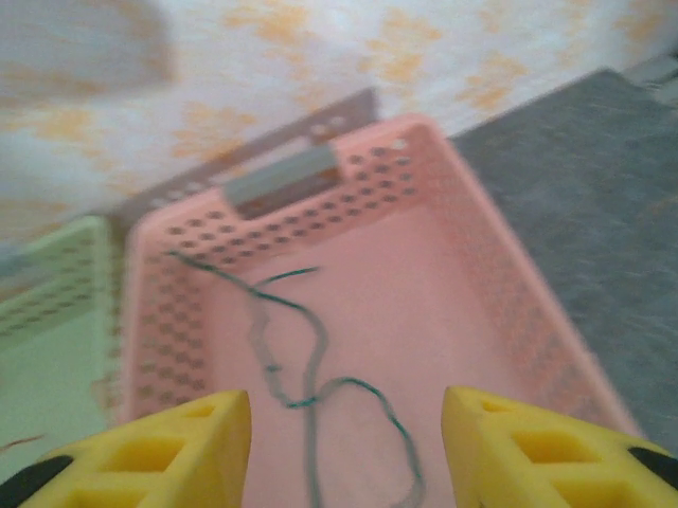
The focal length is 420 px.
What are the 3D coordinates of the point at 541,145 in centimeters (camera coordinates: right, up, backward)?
(16.1, 8.5, -33.4)

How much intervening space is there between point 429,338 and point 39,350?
317mm

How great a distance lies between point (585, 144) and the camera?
12.75 inches

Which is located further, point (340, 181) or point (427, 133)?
point (340, 181)

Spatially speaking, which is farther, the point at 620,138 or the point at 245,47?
the point at 620,138

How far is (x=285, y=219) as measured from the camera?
0.302m

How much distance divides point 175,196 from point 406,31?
20.3 centimetres

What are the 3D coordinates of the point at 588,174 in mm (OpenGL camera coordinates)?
(185, 58, -309)

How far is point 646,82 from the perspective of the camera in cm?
36.6

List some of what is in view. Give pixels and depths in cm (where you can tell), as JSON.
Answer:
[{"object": "pink basket", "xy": [498, 275], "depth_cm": 22.4}, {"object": "dark wire", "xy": [310, 383]}]

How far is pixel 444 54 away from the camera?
30.1cm

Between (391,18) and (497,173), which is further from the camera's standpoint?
(497,173)

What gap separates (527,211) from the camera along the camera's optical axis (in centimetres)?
30.5

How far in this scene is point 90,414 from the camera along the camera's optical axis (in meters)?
0.298

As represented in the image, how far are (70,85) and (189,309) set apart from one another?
0.515ft

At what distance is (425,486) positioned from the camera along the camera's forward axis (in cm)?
22.5

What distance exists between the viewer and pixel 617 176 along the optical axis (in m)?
0.302

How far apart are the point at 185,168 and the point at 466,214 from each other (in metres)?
0.198
